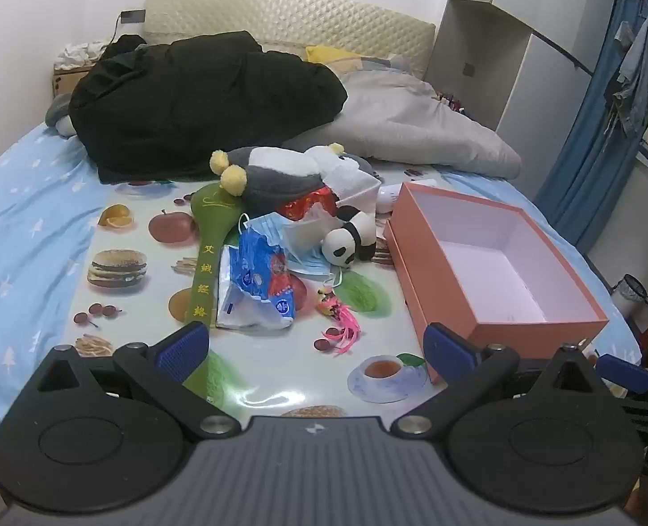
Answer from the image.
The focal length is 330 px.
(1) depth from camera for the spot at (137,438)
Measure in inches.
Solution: 2.0 inches
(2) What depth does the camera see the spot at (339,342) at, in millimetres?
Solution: 433 millimetres
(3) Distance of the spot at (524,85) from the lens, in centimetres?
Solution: 159.8 centimetres
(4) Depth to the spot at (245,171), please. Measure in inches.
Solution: 21.1 inches
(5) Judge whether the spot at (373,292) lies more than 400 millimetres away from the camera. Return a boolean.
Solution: true
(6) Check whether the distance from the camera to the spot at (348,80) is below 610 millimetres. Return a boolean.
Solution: false
